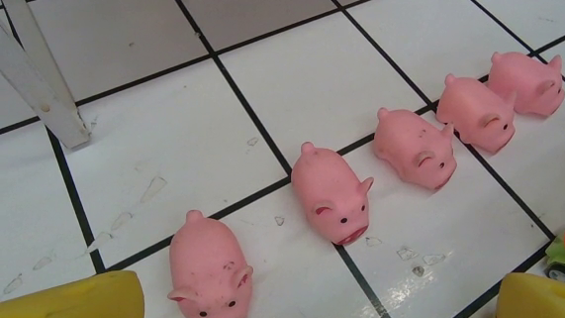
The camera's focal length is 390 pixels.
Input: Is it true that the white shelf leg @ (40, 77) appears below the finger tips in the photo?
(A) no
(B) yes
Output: A
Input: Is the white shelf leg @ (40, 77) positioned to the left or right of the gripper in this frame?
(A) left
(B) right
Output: A
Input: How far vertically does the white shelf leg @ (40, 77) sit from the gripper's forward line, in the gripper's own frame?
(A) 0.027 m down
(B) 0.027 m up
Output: B
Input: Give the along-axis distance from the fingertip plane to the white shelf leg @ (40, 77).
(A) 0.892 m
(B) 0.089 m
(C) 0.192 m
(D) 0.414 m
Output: B
